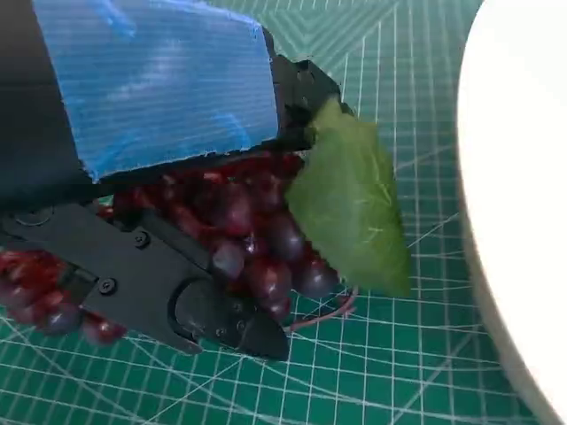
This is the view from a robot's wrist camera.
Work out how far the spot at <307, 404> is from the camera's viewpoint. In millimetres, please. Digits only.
122

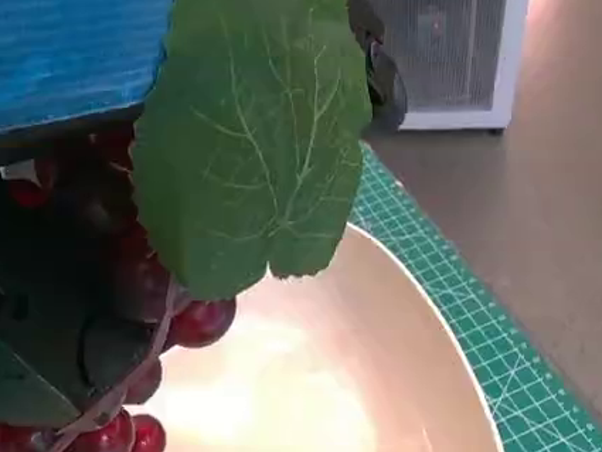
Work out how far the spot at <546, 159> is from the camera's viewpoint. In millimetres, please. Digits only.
1689

